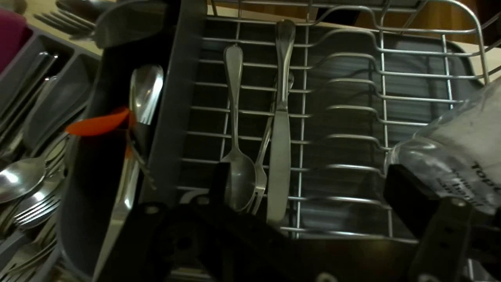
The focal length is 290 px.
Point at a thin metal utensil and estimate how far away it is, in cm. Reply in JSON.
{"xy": [279, 182], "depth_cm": 29.4}
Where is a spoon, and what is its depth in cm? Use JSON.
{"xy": [239, 195], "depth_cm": 27.3}
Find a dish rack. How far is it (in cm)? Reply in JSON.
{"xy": [383, 77], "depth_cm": 33.1}
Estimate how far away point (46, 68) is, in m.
0.374
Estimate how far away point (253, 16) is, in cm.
35.7
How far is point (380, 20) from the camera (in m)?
0.343
